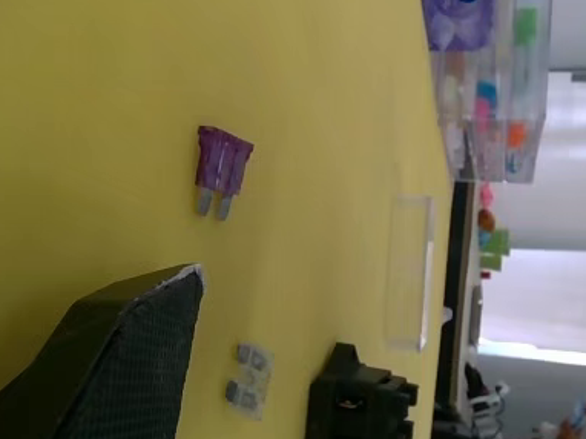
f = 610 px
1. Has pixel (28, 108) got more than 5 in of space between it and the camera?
no
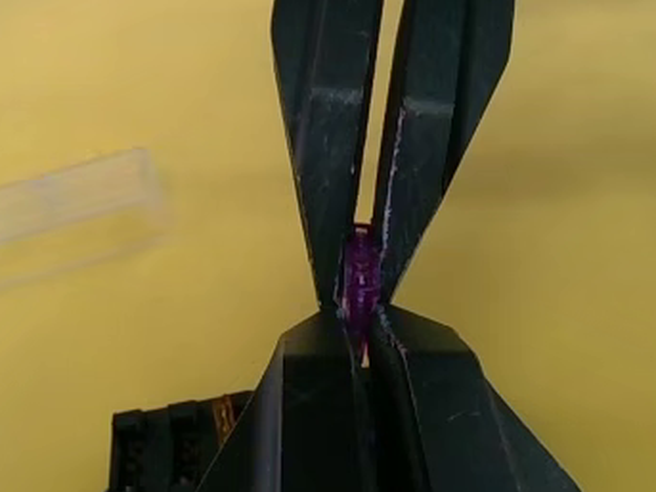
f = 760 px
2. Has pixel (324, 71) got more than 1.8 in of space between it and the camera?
yes
